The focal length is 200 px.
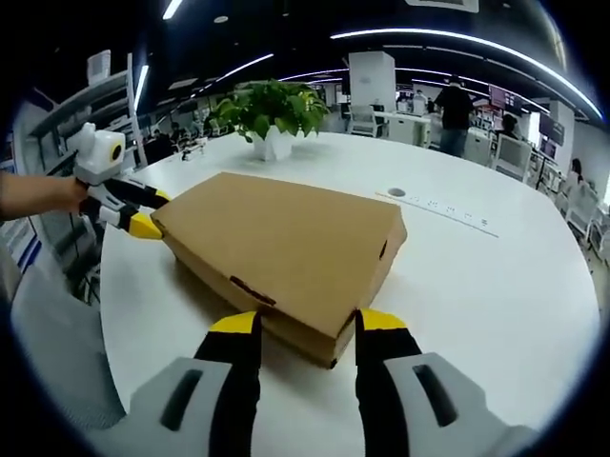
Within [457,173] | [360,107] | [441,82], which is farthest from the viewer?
[441,82]

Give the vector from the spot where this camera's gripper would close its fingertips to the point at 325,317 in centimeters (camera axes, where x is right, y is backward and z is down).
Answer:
(-0.1, 3.0, -0.6)

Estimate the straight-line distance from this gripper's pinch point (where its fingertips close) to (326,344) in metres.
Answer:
0.03

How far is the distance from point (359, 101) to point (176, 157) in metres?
5.09

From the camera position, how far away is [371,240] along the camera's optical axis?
0.14m

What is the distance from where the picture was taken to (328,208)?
0.18 m

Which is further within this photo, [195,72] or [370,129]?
[195,72]

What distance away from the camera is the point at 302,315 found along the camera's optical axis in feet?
0.33

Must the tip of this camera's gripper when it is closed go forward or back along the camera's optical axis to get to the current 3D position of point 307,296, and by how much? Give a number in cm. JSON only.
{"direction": "back", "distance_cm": 1.8}

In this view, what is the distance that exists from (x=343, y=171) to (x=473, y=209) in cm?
35.4

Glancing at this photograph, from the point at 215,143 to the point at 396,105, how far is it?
502.0cm

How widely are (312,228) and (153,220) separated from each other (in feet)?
0.73

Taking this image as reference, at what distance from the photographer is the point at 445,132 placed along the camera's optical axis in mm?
1884

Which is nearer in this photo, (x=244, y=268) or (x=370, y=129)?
(x=244, y=268)

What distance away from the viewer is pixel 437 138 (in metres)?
2.09

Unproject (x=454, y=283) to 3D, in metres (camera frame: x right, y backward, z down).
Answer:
(0.193, -0.200, 0.076)

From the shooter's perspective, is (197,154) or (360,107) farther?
(360,107)

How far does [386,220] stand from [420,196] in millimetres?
298

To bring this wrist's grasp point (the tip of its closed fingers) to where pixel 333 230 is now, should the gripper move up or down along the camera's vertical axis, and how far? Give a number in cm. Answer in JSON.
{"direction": "up", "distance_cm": 5.1}

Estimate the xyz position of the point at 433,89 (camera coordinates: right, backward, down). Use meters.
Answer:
(3.841, -4.097, -4.072)

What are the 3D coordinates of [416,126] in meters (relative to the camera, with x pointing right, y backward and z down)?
(1.666, -2.407, -1.481)

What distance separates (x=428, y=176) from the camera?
48.4 cm

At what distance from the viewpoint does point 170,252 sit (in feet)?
0.98

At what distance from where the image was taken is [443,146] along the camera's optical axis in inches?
78.98

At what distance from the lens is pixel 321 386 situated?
133mm

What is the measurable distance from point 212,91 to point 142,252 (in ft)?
22.74

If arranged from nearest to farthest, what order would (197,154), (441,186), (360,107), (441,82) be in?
(441,186) < (197,154) < (360,107) < (441,82)
